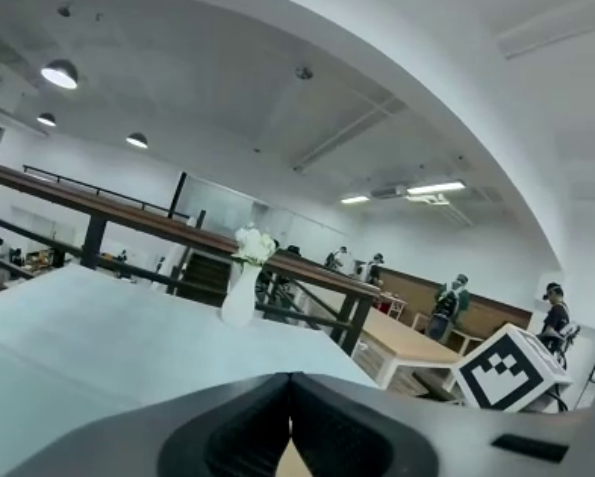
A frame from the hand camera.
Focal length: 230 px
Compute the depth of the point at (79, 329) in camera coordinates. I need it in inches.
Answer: 12.8
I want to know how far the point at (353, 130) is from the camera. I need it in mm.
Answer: 3886
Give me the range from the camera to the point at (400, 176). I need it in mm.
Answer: 4793
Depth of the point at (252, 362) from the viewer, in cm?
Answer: 49.7
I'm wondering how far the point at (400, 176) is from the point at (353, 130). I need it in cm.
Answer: 164.1
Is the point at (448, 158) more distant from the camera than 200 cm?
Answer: Yes
